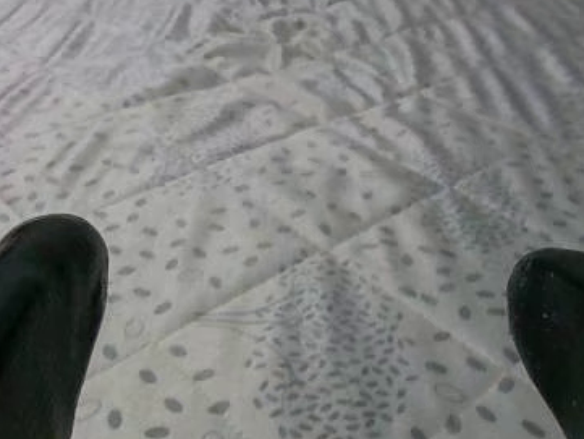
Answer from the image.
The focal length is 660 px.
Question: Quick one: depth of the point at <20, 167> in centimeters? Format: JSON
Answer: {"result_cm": 36.5}

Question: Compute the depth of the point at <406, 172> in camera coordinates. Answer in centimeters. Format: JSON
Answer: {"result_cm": 38.1}

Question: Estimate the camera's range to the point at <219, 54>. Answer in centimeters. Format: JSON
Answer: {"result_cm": 52.2}

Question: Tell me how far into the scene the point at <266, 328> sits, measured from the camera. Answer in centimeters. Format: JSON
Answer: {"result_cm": 26.9}

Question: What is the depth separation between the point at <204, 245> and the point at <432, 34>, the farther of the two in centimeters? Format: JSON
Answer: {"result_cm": 27.6}

